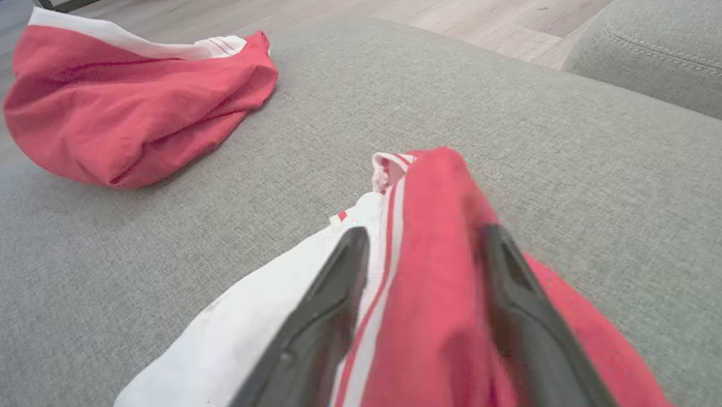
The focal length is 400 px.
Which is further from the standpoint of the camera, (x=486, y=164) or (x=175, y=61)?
(x=175, y=61)

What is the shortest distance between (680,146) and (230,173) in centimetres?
25.3

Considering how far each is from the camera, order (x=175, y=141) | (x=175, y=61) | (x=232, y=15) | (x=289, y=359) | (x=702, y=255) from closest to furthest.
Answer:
(x=289, y=359), (x=702, y=255), (x=175, y=141), (x=175, y=61), (x=232, y=15)

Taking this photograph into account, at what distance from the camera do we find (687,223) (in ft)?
0.512

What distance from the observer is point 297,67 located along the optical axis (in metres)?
0.341

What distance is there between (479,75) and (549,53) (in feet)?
2.817

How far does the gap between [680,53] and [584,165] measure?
0.253 meters

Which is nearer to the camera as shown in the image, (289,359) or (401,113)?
(289,359)

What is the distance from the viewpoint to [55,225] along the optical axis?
252mm

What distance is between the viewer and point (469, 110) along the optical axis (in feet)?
0.818

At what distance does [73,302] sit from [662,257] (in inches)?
10.34

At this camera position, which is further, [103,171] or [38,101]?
[38,101]

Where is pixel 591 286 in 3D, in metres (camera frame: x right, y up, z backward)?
(0.089, -0.032, -0.144)

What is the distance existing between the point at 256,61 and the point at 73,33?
10.5 cm

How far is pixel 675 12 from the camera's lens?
1.148ft

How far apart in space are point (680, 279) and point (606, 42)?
1.111ft

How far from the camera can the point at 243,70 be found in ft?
0.952

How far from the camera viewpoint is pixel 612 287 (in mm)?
142

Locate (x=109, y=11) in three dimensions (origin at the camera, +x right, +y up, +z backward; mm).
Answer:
(-1034, 796, -1798)

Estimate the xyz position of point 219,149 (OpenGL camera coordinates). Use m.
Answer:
(-0.087, 0.034, -0.267)

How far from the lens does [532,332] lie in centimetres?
7.1

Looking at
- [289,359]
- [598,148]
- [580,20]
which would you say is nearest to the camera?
[289,359]

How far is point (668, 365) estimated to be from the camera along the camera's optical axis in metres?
0.118
